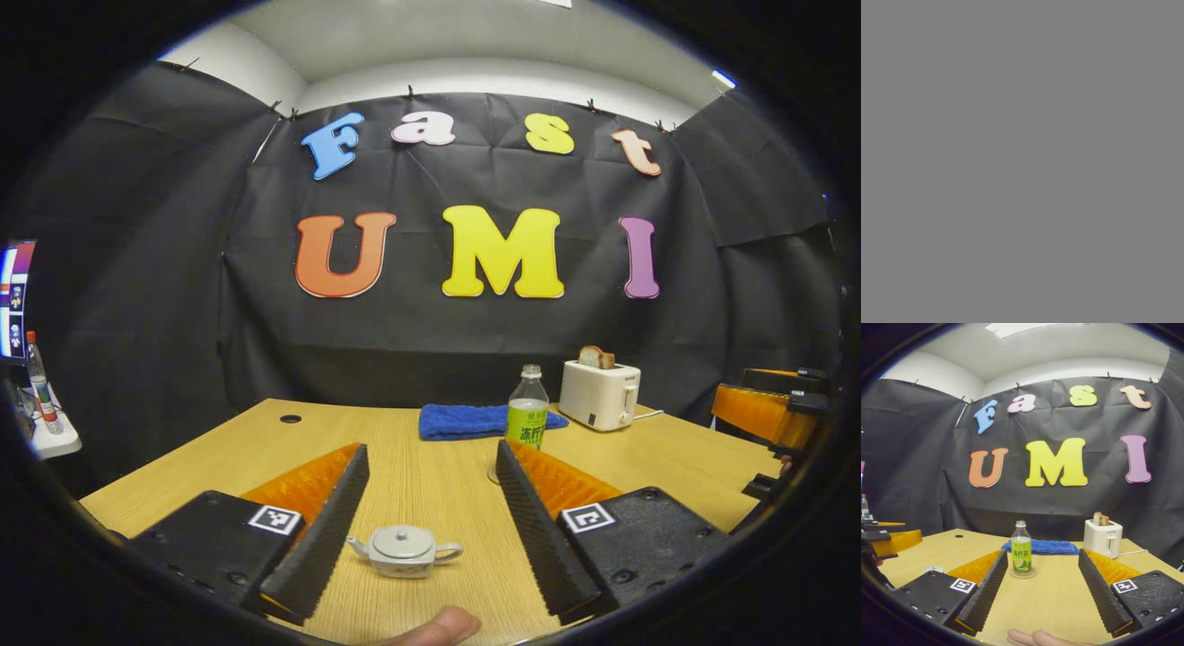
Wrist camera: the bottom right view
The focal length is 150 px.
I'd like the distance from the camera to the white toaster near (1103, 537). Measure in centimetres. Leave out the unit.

41.8

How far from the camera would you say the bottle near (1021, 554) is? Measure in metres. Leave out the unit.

0.382

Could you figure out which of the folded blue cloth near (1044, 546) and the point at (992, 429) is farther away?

point at (992, 429)

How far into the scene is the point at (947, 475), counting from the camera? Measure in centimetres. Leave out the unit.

120.0

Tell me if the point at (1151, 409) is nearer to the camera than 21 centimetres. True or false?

false

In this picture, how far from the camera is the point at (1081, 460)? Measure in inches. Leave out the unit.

28.0

